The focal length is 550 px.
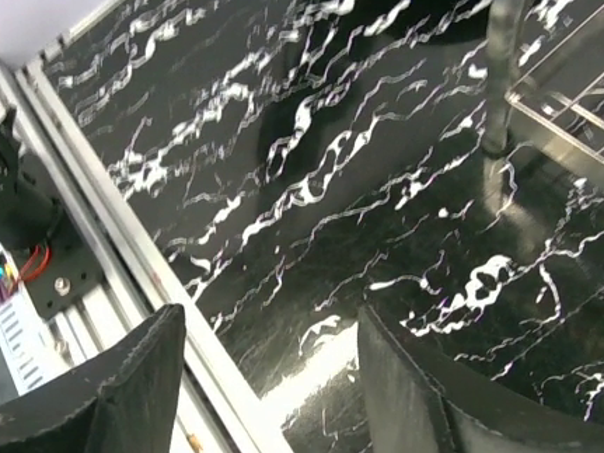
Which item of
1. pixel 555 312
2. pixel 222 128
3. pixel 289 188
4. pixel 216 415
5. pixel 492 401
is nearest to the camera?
pixel 492 401

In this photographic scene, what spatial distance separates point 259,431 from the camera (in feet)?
1.275

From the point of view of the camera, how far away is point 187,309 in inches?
17.71

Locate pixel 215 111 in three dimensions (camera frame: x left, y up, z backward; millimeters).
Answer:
(85, 112, -535)

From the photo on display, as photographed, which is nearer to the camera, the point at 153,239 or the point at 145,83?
the point at 153,239

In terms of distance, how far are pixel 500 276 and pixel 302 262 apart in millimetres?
148

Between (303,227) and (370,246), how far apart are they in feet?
0.193

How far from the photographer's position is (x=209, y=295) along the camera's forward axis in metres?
0.450

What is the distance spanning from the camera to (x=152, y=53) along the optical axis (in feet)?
1.968

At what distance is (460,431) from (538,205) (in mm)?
369

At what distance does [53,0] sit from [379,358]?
747 mm

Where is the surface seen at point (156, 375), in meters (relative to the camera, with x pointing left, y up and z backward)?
(0.031, -0.031, -0.113)

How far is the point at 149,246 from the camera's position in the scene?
48.9 centimetres

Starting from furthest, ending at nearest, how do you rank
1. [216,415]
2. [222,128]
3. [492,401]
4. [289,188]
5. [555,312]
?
1. [222,128]
2. [289,188]
3. [216,415]
4. [555,312]
5. [492,401]

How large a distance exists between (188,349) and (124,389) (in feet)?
1.166

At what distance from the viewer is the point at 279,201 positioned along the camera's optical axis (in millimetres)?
470

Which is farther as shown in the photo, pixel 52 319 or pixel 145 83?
pixel 145 83

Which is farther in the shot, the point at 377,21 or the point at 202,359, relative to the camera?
the point at 377,21

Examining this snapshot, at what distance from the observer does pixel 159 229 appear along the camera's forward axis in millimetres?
494

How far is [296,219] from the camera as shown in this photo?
457 millimetres

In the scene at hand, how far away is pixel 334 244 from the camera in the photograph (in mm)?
437

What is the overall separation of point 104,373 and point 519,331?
33.4cm

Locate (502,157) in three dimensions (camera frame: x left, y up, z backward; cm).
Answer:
(-15.3, 5.2, -42.8)
